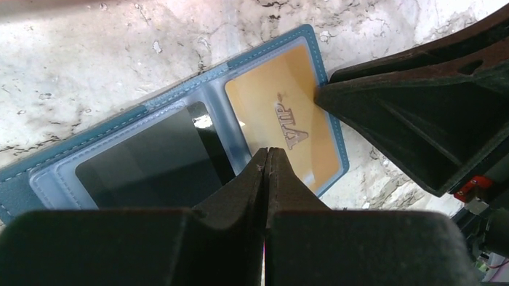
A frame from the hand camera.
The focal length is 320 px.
The range from the camera to the blue card holder at (35, 184) is 10.9cm.
The gap between the jaw tips and the gold credit card at (271, 92) is about 3.6cm.
Compared with the fingertips, the blue card holder at (35, 184) sits off to the side by 8.0cm to the left.
